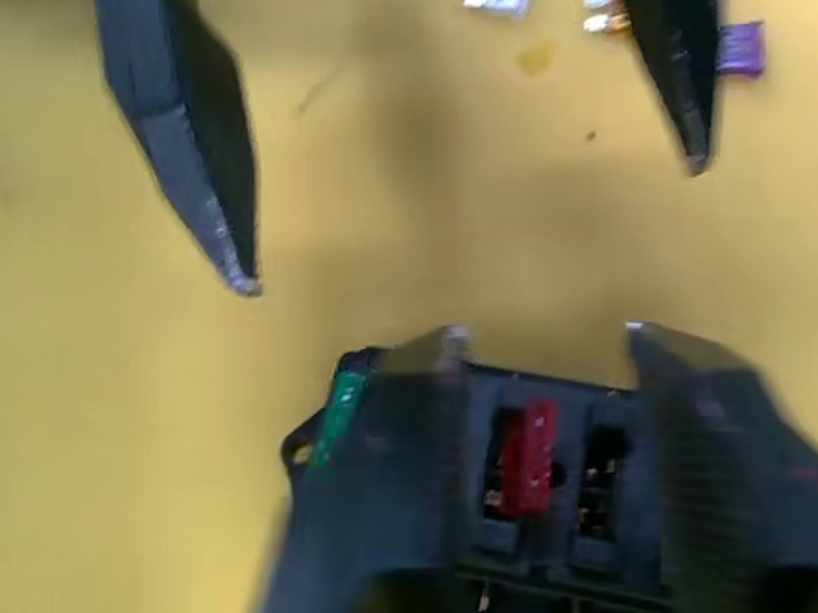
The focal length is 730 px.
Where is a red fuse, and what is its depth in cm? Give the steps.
Position in the image: (530, 436)
Opposite edges: (522, 515), (533, 403)
Size in the image = √((533 − 522)² + (515 − 403)²) = 113 px
True size ≈ 2.0 cm
Distance from the camera = focal length × true size ÷ size in the image = 730 × 2.0 ÷ 113 = 12.9 cm
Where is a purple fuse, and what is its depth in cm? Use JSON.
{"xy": [739, 45], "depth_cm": 20.5}
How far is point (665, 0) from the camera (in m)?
0.113
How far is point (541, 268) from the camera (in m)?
0.177
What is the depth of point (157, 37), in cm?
11.5
